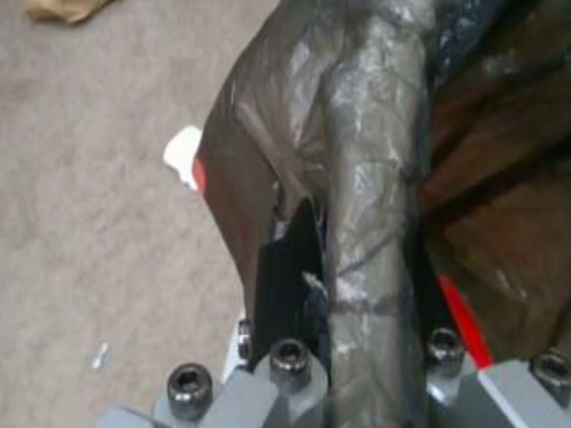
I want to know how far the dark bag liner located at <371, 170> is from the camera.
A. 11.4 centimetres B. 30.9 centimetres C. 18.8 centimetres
A
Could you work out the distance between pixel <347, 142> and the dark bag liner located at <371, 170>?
0.8 centimetres
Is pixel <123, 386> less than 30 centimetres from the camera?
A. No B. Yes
A
